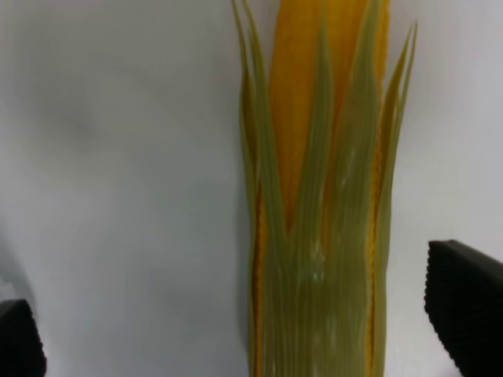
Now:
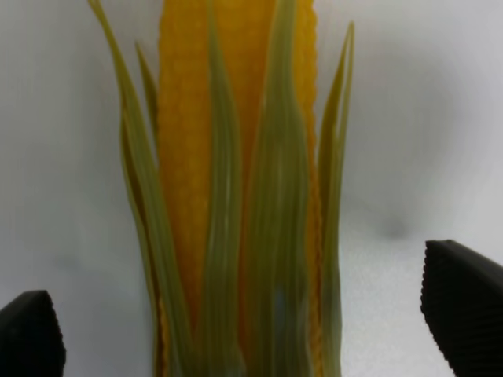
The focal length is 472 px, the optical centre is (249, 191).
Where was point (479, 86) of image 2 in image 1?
out of view
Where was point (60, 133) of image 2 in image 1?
[198, 104]
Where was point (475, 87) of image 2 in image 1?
out of view
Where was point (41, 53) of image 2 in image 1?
[190, 44]
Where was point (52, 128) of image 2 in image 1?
[192, 100]
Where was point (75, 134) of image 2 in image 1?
[208, 106]
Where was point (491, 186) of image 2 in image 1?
out of view
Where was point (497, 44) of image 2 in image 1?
out of view
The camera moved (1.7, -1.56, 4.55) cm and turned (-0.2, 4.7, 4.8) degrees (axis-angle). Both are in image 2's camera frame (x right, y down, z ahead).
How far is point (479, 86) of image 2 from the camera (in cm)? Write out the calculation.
Match in image 1: out of view, so can't triangulate
Depth ~ 13.7 cm
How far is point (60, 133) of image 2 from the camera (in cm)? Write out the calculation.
Match in image 1: (198, 104)
Lens distortion: small
Corrected for the turn = (198, 104) rotated by (0.2, -4.7, -4.8) degrees = (151, 107)
Disparity in x = 151 - 60 = 91 px
Pixels from centre = 151 - 249 = -98 px
Depth = (focal length * move right - pixels from centre * move ahead) / disparity = (472 * 1.7 - (-98) * 4.55) / 91 = (802.4 - (-445.9)) / 91 = 1248.3 / 91 = 13.7 cm
